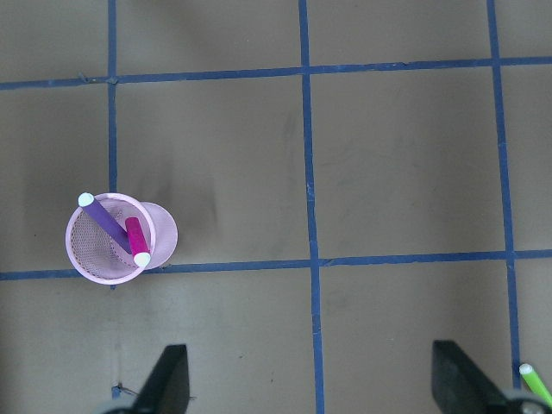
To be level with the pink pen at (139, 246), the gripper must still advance 0.24m.
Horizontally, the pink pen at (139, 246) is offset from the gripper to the left.
